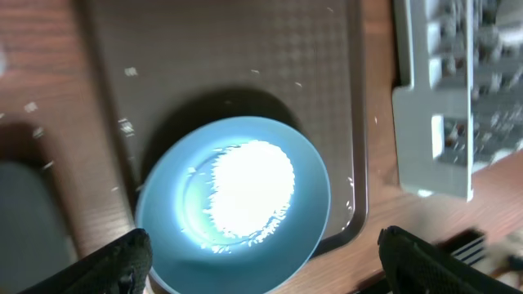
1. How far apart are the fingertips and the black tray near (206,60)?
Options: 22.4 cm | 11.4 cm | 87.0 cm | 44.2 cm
22.4 cm
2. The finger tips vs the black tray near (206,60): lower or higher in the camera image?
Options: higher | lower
lower
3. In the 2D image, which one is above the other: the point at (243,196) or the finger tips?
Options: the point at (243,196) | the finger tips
the point at (243,196)
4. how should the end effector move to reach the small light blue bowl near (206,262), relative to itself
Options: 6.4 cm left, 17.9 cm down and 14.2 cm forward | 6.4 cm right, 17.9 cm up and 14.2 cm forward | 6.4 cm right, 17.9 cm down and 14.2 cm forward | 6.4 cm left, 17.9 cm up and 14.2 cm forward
6.4 cm left, 17.9 cm down and 14.2 cm forward
